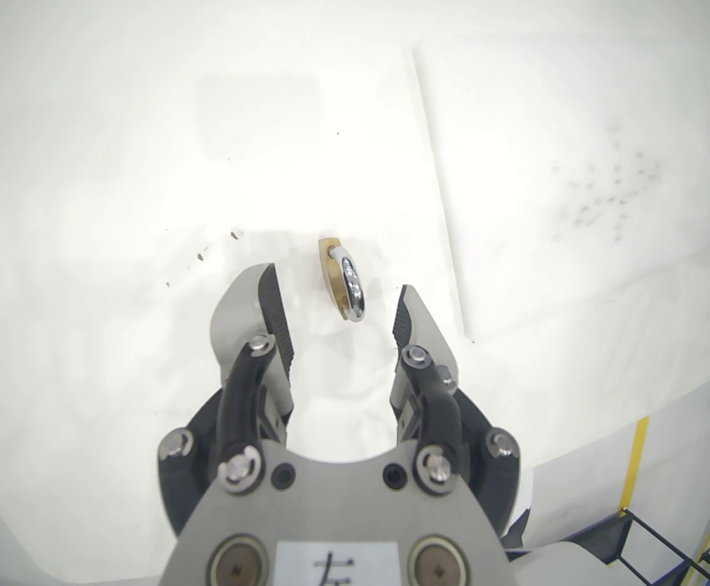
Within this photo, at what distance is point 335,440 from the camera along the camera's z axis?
20.3cm

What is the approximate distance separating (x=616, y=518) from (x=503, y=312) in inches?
93.73

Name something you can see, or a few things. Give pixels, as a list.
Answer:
- lock [334, 269]

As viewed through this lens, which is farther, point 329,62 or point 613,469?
point 613,469

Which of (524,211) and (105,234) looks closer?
(105,234)

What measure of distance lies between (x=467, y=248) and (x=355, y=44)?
145 mm

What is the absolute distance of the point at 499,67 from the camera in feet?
0.538

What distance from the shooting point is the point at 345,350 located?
18.7cm

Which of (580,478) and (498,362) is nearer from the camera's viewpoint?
(498,362)

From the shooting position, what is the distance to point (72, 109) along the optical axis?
12.8 centimetres

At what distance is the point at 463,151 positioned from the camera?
0.561ft

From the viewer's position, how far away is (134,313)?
0.157m

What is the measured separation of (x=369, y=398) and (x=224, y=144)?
0.634ft

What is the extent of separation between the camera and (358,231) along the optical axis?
0.560ft

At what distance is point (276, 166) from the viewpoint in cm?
15.4

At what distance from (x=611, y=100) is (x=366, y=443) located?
331 millimetres

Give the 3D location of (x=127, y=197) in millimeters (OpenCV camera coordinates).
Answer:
(-123, -54, 143)

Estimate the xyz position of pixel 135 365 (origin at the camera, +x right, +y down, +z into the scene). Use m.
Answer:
(-0.134, 0.046, 0.163)
